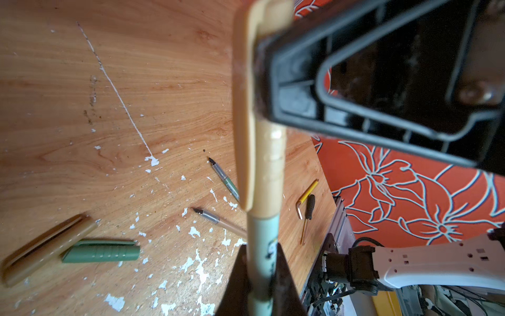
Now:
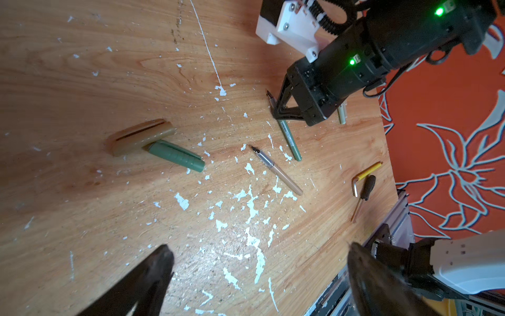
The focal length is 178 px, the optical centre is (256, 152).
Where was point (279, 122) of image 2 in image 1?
[220, 173]
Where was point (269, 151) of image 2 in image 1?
[213, 205]
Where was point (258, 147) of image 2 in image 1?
[201, 206]
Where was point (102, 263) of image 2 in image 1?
out of view
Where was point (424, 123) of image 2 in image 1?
[342, 140]
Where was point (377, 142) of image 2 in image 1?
[312, 163]
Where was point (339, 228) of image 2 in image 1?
[292, 255]
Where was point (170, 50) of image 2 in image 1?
[84, 134]
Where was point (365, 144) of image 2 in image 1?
[302, 168]
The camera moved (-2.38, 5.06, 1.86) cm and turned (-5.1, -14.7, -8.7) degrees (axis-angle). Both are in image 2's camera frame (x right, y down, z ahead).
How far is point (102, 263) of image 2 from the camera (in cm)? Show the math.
In image 1: out of view, so can't triangulate
Depth: about 15.7 cm
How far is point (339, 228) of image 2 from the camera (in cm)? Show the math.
In image 1: (292, 255)
Lens distortion: small, but non-square pixels can throw off triangulation
Depth: about 37.2 cm
